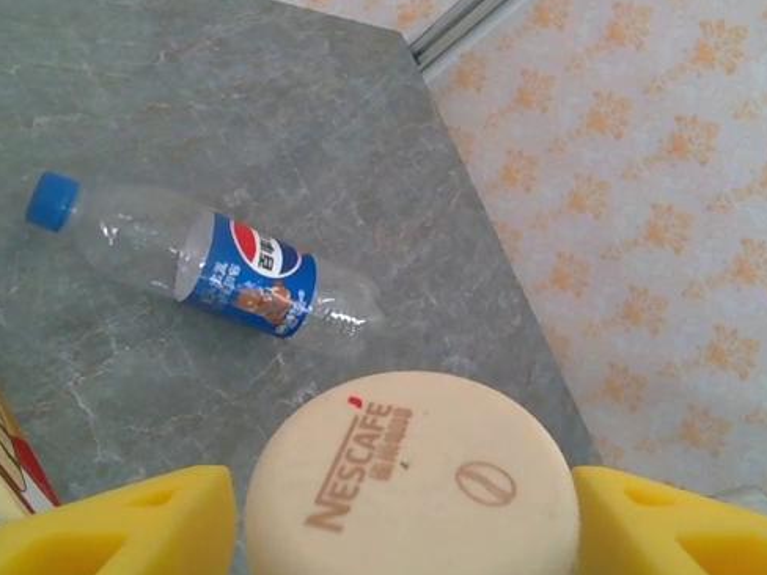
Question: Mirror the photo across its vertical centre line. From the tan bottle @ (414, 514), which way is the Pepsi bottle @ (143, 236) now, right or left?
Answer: right

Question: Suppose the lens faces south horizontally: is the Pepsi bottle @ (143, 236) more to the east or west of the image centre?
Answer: east

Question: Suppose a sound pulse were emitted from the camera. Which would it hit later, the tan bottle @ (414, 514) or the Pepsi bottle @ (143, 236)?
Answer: the Pepsi bottle

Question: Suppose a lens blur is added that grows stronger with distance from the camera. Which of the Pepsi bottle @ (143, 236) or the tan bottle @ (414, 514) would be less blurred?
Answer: the tan bottle

